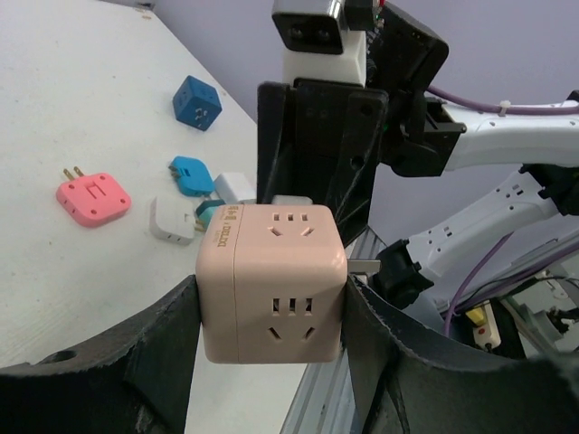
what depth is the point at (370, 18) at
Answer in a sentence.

The z-distance from the camera to the point at (370, 18) is 20.5 cm.

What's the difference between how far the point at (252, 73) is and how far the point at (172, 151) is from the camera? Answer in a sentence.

Depth-wise, the point at (252, 73) exceeds the point at (172, 151) by 28.6 cm.

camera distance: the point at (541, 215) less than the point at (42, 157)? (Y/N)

N.

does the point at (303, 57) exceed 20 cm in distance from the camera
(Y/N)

Y.

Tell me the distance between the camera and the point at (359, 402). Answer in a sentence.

The distance between the camera and the point at (359, 402) comes out to 10.8 cm.

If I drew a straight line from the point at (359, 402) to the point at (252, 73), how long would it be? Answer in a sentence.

The point at (359, 402) and the point at (252, 73) sit about 83.7 cm from each other.

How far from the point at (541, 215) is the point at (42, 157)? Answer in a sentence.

The real-world distance between the point at (42, 157) and the point at (541, 215) is approximately 60.7 cm.

